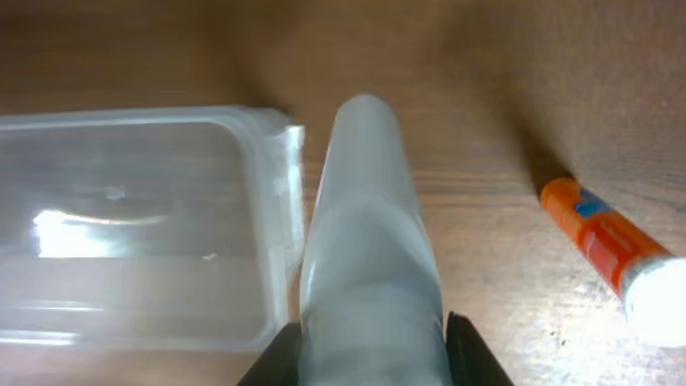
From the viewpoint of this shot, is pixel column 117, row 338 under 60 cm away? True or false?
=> true
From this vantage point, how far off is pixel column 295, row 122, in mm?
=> 306 mm from the camera.
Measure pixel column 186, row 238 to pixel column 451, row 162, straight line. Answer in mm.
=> Estimated: 215 mm.
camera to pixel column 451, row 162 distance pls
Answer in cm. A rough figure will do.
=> I'd say 30 cm.
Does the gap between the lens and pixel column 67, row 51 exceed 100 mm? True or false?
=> true
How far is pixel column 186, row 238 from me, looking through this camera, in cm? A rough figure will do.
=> Approximately 35 cm.
